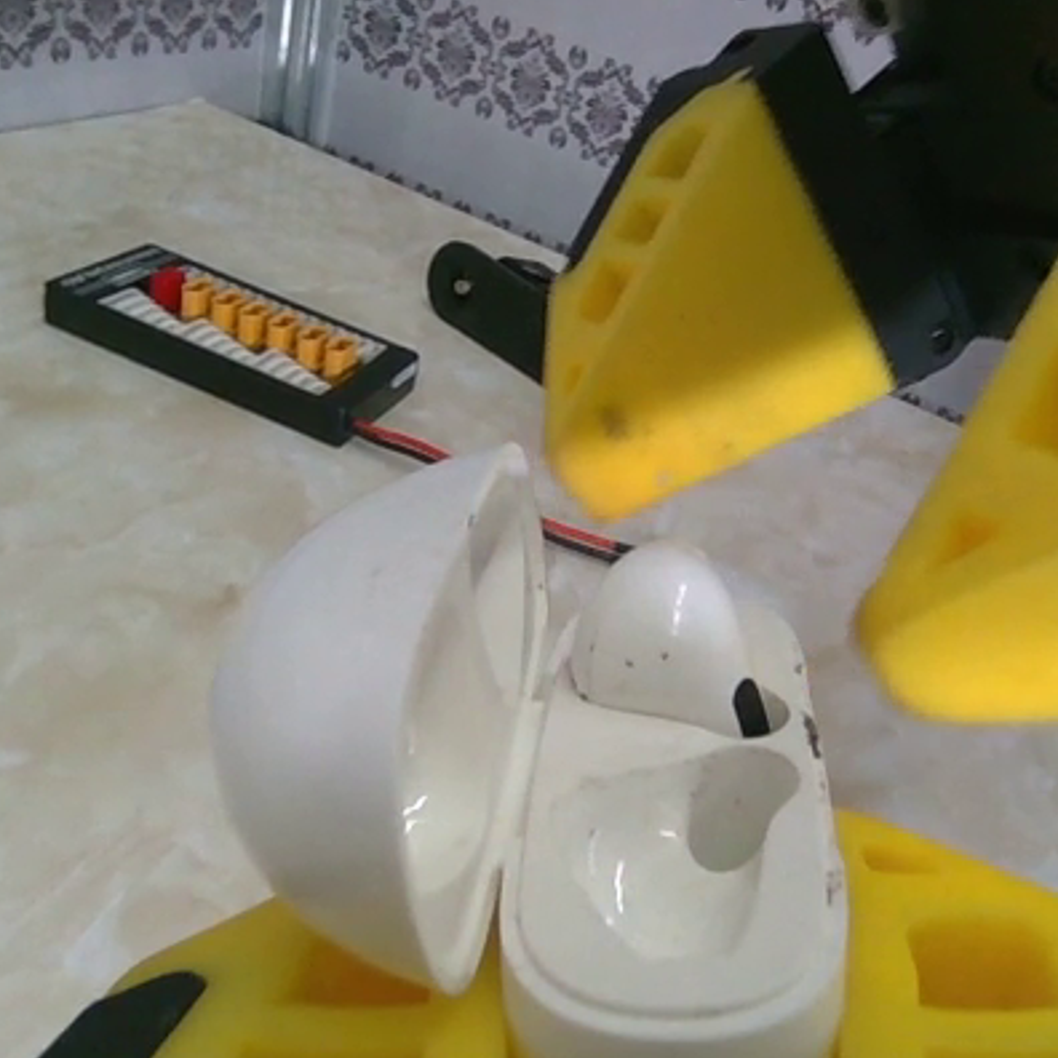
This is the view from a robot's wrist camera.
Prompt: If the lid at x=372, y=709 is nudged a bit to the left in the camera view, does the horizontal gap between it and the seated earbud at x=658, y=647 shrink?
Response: No

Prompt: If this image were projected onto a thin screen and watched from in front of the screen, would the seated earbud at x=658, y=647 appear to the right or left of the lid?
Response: Right

